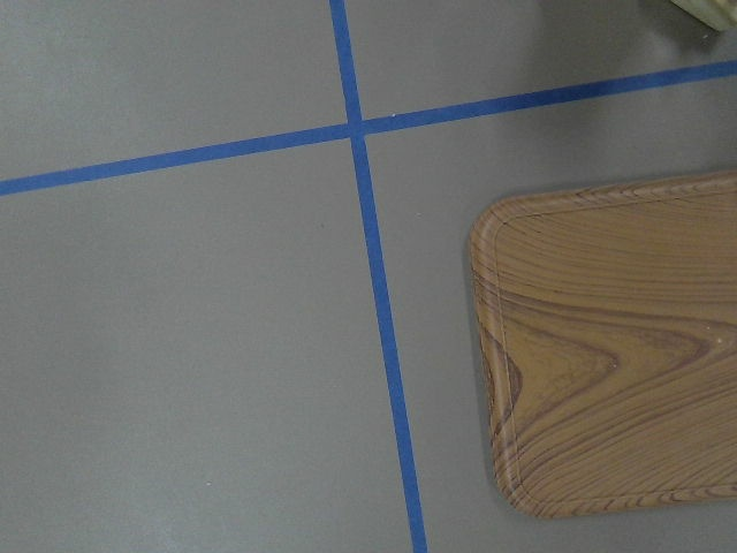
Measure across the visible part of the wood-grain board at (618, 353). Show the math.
Real span: about 21.4 cm
Endpoints: (600, 187), (636, 507)
Span in pixels = sqrt((636 - 600)^2 + (507 - 187)^2) = 322 px
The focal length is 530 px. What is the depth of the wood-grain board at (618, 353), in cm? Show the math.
Distance from the camera = focal length * real span / span in pixels = 530 * 21.4 / 322 = 35.2 cm
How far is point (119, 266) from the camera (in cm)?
37.9
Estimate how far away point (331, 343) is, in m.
0.375
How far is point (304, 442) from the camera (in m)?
0.379
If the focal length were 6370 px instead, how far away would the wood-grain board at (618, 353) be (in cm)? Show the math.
Distance from the camera = focal length * real span / span in pixels = 6370 * 21.4 / 322 = 423.3 cm
